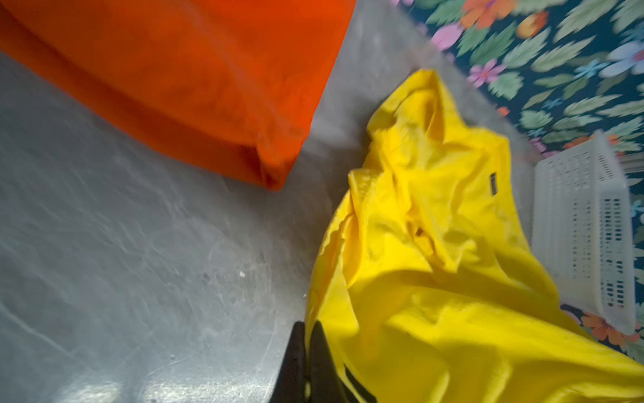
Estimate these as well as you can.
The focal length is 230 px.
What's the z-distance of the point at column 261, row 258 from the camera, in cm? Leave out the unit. 21.4
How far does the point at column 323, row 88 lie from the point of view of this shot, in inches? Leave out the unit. 9.9
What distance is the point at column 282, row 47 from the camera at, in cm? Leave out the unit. 22.6
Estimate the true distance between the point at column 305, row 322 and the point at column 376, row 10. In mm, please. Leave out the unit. 392
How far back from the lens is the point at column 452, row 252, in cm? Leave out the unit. 28.0
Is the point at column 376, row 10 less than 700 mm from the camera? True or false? True
